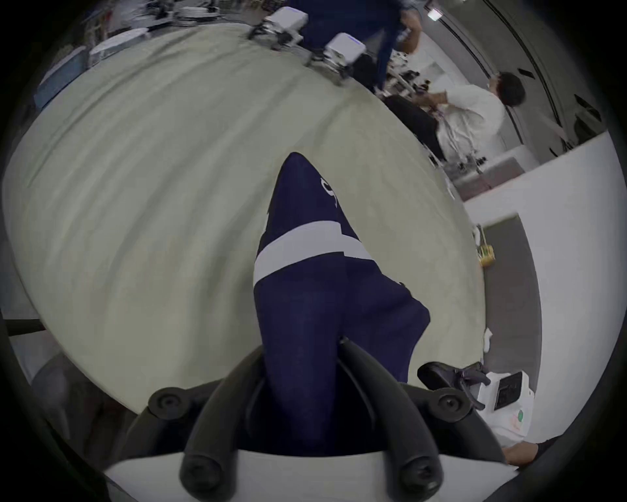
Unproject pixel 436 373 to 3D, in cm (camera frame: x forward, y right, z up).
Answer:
(14.8, 13.7, -13.6)

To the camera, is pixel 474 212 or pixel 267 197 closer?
pixel 267 197

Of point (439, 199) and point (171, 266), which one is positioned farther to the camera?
point (439, 199)

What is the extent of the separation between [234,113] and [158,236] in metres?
0.21

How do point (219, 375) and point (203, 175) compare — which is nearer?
point (219, 375)

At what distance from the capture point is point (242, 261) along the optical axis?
0.18 meters

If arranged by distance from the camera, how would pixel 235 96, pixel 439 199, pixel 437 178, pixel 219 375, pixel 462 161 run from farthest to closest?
pixel 462 161, pixel 437 178, pixel 439 199, pixel 235 96, pixel 219 375

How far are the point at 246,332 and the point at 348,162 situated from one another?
31.8 centimetres

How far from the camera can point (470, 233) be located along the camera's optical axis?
82.0 cm

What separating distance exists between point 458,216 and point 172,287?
103.3 centimetres

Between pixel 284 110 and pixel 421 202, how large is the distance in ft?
1.35

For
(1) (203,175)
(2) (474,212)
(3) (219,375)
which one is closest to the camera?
(3) (219,375)

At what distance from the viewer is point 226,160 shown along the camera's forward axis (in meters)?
0.20

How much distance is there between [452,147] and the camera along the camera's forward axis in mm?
796

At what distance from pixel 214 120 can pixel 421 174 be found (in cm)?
62.1

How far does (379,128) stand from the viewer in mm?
466

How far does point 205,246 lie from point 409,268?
340 millimetres

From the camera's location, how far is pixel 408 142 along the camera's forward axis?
0.60 meters

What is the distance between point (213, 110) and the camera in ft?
0.65

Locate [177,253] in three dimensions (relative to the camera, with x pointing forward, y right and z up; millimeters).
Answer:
(146, -128, -1)

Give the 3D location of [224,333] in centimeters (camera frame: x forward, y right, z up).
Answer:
(14.9, -8.3, -7.6)

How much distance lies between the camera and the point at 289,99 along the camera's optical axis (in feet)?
0.95

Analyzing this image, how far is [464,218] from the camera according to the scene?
2.706 ft
